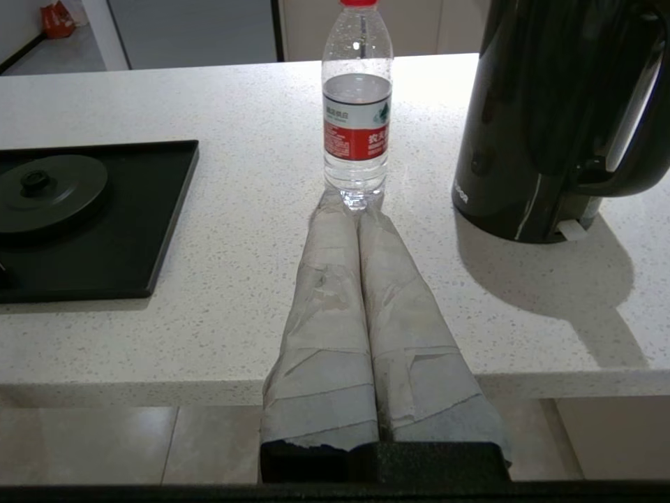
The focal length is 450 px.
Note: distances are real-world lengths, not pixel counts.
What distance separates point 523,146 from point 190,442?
1127 millimetres

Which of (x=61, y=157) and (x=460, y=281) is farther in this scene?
(x=61, y=157)

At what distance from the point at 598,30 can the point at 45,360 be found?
0.46m

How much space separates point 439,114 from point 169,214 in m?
0.36

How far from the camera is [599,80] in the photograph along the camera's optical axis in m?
0.31

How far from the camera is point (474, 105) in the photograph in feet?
1.26

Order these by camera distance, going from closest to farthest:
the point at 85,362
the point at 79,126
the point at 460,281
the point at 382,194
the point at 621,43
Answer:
the point at 621,43 < the point at 85,362 < the point at 460,281 < the point at 382,194 < the point at 79,126

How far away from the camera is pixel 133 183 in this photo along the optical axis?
489 mm

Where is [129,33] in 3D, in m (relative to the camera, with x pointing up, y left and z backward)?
(0.861, 0.816, -1.725)

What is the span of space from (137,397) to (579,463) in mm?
1057

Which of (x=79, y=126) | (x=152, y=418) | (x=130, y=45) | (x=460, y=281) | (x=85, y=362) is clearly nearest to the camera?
(x=85, y=362)

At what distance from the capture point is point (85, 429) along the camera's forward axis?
118.4 cm

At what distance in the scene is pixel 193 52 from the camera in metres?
1.78

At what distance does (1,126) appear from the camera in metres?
0.59

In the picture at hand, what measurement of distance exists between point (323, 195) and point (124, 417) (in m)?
1.06

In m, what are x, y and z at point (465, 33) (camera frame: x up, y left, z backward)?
(0.827, -0.495, -1.714)

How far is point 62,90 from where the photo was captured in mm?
665

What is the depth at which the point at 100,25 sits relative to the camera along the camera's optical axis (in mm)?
1689

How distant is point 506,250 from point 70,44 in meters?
3.89

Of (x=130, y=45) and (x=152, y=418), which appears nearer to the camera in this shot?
(x=152, y=418)

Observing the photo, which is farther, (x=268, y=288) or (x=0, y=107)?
(x=0, y=107)

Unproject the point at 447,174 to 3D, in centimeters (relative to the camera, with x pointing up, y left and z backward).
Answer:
(8.4, -12.2, -49.4)

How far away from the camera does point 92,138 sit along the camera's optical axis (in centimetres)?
56.2
